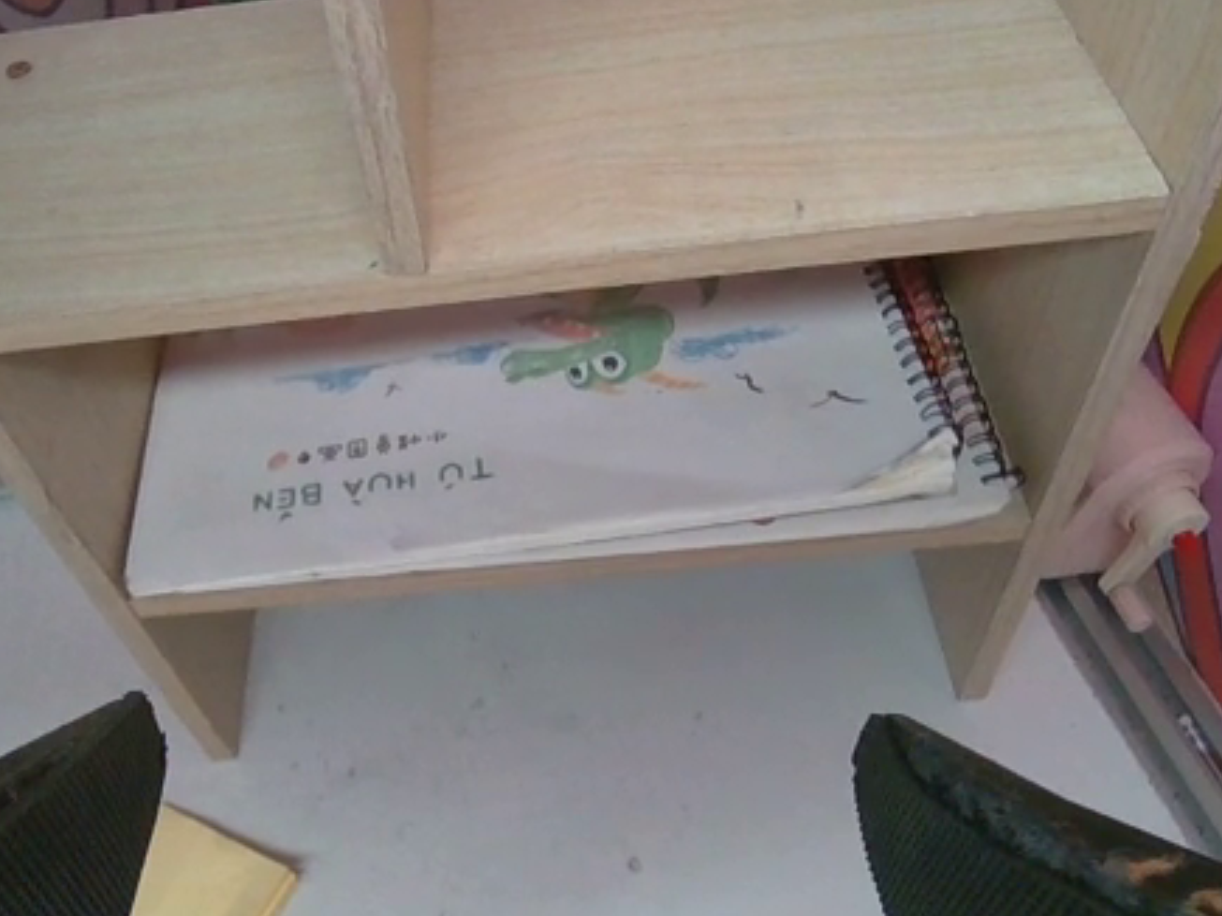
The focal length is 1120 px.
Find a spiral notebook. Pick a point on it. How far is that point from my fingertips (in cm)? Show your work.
Where the fingertips would meet: pixel (507, 731), depth ≈ 14.9 cm
Spiral notebook: pixel (552, 422), depth ≈ 39.2 cm
Ahead = object depth - fingertip depth = 39.2 - 14.9 = 24.3 cm
Right of the fingertips ≈ 1.3 cm
Down from the fingertips ≈ -8.0 cm
Total distance = √(ahead² + right² + down²) = √(24.3² + 1.3² + (-8.0)²) = 25.6 cm
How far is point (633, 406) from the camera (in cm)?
39.2
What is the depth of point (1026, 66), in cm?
29.9
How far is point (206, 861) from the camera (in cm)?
45.6
